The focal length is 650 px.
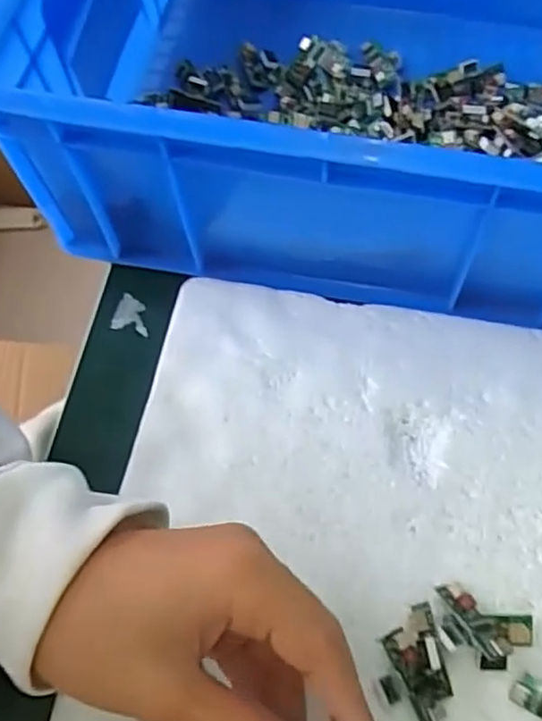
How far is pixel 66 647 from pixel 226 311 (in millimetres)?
200

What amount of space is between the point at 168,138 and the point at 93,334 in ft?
0.468

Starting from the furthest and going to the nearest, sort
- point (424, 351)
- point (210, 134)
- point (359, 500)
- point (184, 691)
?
point (424, 351) → point (359, 500) → point (210, 134) → point (184, 691)

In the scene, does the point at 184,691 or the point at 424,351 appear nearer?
the point at 184,691

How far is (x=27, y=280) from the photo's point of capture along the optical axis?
1.268 m

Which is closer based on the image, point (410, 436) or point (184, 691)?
point (184, 691)

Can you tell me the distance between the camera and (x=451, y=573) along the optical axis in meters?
0.303

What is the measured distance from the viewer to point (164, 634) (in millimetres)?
222

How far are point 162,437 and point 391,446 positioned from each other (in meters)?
0.118

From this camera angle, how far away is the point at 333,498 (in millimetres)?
319

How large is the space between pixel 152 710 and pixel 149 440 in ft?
0.458

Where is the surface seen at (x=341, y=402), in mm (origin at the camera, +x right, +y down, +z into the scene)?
(38, 23, 343)

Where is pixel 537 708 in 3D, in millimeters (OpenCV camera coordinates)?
(115, 150, 274)

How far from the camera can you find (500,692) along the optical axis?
0.911 ft

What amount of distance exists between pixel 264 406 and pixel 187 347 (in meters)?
0.056

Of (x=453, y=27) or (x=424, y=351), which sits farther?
(x=453, y=27)

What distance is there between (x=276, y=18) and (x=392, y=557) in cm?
38.5

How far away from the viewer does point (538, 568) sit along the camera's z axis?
304 millimetres

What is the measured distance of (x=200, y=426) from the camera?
1.119 ft

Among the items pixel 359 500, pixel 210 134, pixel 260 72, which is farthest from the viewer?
pixel 260 72

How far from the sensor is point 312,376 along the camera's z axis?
0.349 m

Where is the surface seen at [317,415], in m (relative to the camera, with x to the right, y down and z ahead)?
(0.025, 0.029, 0.340)

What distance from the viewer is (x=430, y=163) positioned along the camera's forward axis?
26.5 cm
